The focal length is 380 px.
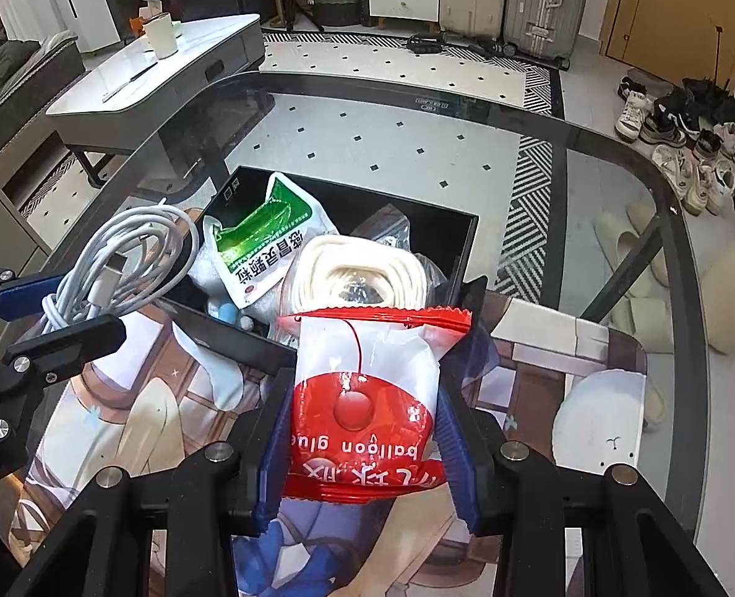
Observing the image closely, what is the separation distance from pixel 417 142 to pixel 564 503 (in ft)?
3.61

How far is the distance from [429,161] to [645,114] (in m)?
0.94

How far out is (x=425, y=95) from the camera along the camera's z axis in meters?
0.44

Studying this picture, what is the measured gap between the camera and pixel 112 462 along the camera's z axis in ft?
0.71

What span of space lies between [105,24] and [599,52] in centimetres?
340.6

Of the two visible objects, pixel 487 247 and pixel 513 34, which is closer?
pixel 487 247

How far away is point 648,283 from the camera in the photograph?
0.75 meters

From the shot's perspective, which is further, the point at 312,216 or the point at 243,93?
the point at 243,93

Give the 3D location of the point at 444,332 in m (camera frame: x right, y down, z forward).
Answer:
(0.024, 0.011, 0.118)

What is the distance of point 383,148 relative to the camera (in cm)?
102.8

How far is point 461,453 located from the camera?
0.08 m

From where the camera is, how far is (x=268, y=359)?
0.709ft

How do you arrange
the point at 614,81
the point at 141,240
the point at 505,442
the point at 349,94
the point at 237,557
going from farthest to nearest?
1. the point at 614,81
2. the point at 349,94
3. the point at 237,557
4. the point at 141,240
5. the point at 505,442

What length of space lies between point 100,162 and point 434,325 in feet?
4.96

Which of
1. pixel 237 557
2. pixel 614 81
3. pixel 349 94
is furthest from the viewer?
pixel 614 81

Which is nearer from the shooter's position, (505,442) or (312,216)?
(505,442)

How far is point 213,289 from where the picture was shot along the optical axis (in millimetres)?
230

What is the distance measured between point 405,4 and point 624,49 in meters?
1.26

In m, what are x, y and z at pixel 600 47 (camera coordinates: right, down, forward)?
(1.304, -1.383, 1.467)

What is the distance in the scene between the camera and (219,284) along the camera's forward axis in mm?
229

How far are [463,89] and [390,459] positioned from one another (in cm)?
141.7

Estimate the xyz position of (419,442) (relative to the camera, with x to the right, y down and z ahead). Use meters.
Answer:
(0.015, 0.041, 0.101)

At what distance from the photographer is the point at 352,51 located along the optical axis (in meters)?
1.42
